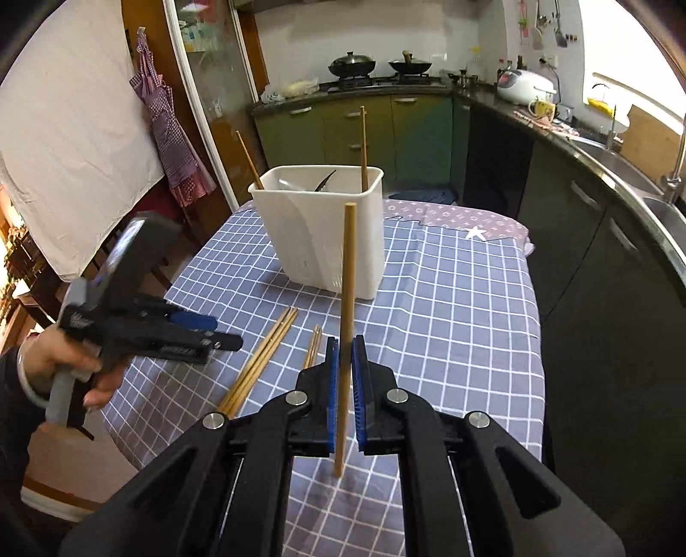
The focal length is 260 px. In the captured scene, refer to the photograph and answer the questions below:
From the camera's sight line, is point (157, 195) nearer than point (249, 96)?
Yes

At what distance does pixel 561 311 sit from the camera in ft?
2.102

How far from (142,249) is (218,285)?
27.0cm

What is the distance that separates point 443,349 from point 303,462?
0.196m

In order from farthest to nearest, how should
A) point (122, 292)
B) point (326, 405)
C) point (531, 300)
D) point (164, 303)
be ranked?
point (531, 300), point (164, 303), point (122, 292), point (326, 405)

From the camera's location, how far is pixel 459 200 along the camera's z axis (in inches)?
63.35

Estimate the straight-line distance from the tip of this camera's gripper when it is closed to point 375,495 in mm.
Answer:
175

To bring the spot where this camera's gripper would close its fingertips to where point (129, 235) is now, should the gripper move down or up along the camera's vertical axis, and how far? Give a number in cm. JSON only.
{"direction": "up", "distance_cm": 7.2}

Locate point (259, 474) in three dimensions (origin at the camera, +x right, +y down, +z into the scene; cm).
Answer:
(-2.0, 4.6, 4.9)

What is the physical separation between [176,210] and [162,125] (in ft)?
1.858

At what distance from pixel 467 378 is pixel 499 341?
0.065 meters

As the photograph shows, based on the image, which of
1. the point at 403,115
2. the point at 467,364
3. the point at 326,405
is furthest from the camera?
the point at 403,115

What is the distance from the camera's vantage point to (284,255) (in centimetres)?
34.1

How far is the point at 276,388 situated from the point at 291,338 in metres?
0.068

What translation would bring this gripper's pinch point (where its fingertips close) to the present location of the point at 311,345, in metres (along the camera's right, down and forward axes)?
(-0.036, 0.039, 0.179)

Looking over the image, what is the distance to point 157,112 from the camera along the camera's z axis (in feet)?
2.566

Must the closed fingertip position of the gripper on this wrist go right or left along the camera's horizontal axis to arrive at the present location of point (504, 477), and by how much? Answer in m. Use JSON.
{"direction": "right", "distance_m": 0.039}

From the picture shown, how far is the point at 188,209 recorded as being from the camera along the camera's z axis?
4.415ft

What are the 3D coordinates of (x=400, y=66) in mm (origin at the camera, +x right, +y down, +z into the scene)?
(390, -1420, 1264)

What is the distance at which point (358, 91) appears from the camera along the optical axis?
50.65 inches

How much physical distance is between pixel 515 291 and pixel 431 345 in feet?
0.504

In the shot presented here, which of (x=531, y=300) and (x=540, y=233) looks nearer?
(x=531, y=300)

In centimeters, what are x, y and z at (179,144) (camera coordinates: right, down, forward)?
(-76.4, -65.6, 94.9)

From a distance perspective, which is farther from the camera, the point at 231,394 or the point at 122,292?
the point at 231,394

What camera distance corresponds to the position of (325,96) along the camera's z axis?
1.304 metres

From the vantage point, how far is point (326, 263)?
0.316 meters

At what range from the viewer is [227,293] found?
392 mm
